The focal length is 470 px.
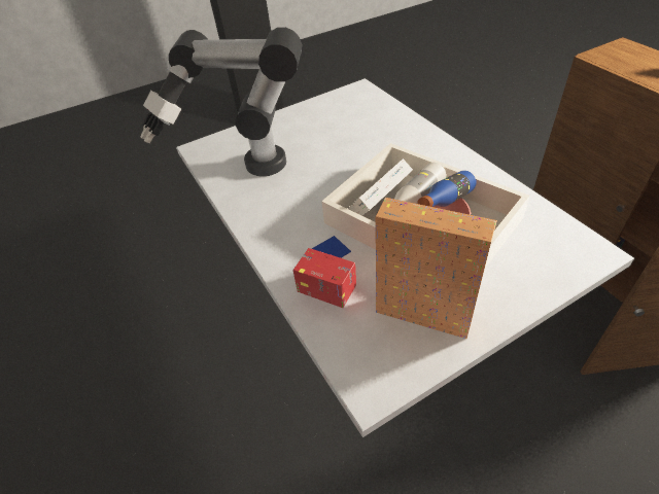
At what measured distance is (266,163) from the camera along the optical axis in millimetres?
1352

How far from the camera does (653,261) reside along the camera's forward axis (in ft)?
4.030

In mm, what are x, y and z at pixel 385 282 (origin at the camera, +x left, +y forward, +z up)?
(-110, 916, -70)

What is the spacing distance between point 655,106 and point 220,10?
2.071 m

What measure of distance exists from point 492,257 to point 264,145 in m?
0.687

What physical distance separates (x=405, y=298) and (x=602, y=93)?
1.174m

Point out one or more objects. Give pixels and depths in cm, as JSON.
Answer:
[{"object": "bottle", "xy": [449, 189], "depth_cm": 105.8}, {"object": "box", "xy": [429, 265], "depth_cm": 83.1}, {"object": "tile", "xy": [333, 247], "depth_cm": 114.1}]

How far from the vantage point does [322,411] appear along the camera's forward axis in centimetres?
164.5

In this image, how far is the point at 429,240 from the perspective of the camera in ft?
2.586

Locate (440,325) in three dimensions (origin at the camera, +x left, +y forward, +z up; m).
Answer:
(-0.225, 0.945, -0.160)

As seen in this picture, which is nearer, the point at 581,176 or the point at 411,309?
the point at 411,309

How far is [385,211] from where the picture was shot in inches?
31.75

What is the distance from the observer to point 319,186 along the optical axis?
1.314 m

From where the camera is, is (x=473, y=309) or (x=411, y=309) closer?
(x=473, y=309)

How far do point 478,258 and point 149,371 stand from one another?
58.12 inches

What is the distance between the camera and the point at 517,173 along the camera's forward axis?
2.462m

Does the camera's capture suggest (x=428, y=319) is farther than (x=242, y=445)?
No

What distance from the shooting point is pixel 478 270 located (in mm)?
792
